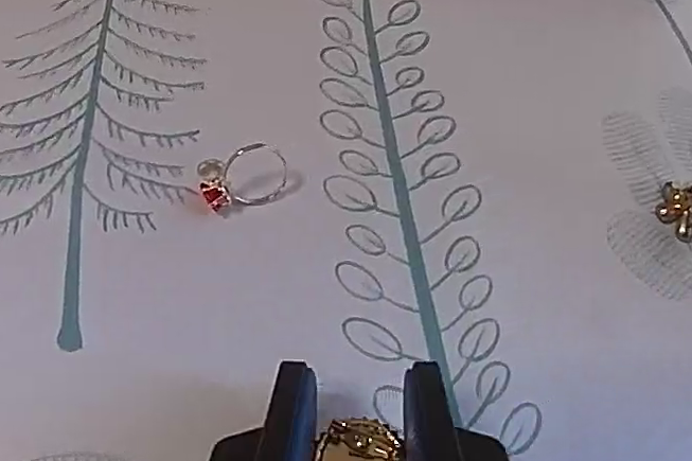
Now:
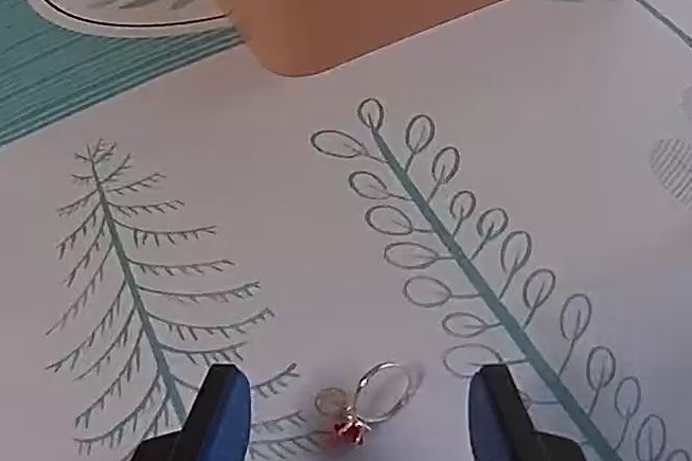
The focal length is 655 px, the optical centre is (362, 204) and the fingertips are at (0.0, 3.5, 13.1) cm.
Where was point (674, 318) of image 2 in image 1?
[556, 251]
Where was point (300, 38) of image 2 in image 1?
out of view
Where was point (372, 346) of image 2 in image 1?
[268, 140]
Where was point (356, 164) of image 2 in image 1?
[336, 12]
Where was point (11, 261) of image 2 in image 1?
out of view
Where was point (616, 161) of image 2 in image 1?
[569, 108]
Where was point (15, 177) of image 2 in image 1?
out of view
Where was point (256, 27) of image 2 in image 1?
out of view
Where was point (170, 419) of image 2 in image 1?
[74, 131]
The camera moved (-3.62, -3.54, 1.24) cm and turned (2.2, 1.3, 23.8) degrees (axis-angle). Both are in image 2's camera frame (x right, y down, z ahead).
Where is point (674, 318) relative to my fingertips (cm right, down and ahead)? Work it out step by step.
In image 1: (556, 251)
Lens distortion: too large to triangulate
Estimated depth ~ 17.2 cm
Right of the camera ~ 9.0 cm
Down from the camera ~ 3.3 cm
From the fingertips = (right, down, depth) - fingertips = (9.0, 3.3, 17.2) - (0.0, 3.5, 13.1) = (9.0, -0.2, 4.1) cm
If I closed now, would that point be between the fingertips? no
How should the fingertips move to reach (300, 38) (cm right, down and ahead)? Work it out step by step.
In image 1: out of view, so can't triangulate
Estimated depth ~ 22.1 cm
Right of the camera = (x - centre x) * depth / focal length = (300 - 362) * 22.1 / 655 = -2.1 cm
Down from the camera = (y - centre y) * depth / focal length = (38 - 204) * 22.1 / 655 = -5.6 cm
From the fingertips = (right, down, depth) - fingertips = (-2.1, -5.6, 22.1) - (0.0, 3.5, 13.1) = (-2.1, -9.1, 9.0) cm
If I closed now, would that point be between the fingertips? no
